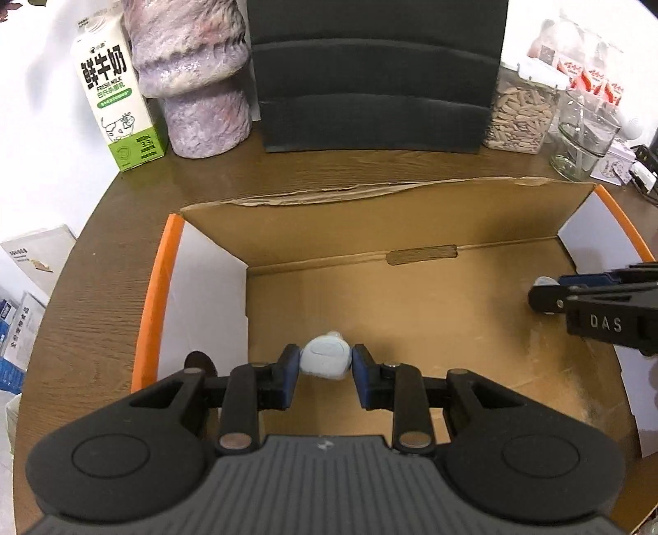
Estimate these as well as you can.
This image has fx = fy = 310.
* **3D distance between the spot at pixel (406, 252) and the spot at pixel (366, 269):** 3 centimeters
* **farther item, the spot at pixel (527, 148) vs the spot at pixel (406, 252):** the spot at pixel (527, 148)
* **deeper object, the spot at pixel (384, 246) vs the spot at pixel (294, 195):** the spot at pixel (384, 246)
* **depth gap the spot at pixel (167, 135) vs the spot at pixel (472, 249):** 13 centimeters
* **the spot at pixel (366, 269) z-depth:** 22 centimeters
